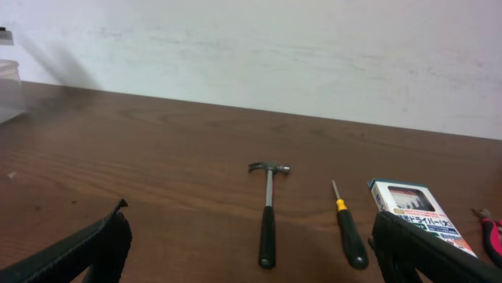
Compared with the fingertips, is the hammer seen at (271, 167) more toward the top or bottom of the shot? Top.
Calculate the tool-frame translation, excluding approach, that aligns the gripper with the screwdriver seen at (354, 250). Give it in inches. Right by 5 in, then down by 6 in.
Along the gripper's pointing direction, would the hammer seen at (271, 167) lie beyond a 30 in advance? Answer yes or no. No.
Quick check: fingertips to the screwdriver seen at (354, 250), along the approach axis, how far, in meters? Around 0.13 m.
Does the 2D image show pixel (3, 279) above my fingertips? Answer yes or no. No.
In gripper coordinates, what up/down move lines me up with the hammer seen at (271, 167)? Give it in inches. Down by 5 in.
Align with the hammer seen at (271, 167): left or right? Right.
